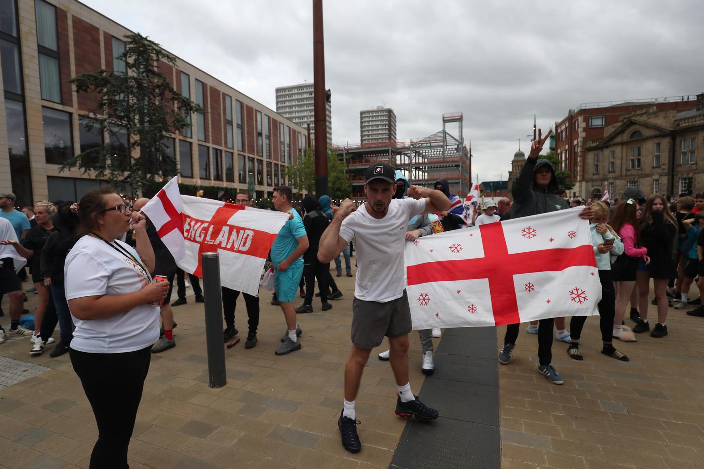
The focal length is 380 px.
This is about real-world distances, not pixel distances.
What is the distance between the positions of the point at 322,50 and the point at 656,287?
25.9 ft

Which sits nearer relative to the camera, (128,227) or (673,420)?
(128,227)

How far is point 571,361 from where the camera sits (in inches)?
175

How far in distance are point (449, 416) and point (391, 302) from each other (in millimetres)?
1192

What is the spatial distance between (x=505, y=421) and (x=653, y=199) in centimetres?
396

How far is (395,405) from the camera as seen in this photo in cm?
343

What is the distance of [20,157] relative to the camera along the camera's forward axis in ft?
67.5

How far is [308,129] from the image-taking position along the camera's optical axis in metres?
48.8

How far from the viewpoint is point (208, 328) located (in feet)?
12.4

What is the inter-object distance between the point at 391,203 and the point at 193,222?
10.7ft

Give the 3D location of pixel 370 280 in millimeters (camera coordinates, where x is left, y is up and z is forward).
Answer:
(-135, -339, 2862)

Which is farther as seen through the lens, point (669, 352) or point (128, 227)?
point (669, 352)

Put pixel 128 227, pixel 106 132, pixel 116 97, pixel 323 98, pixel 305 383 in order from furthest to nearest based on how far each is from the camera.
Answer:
1. pixel 106 132
2. pixel 116 97
3. pixel 323 98
4. pixel 305 383
5. pixel 128 227

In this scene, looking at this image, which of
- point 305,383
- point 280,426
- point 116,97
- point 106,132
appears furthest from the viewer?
point 106,132

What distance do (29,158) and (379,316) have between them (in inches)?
1023

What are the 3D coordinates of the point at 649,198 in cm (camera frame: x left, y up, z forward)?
(-395, 48, 516)

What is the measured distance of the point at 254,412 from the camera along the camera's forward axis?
3.32 meters

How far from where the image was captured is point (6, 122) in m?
19.5

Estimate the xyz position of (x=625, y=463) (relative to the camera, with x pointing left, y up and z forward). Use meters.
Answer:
(-1.83, -1.53, 2.61)

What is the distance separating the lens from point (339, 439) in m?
2.92

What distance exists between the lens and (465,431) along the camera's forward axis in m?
3.02

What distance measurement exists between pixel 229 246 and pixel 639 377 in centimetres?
475
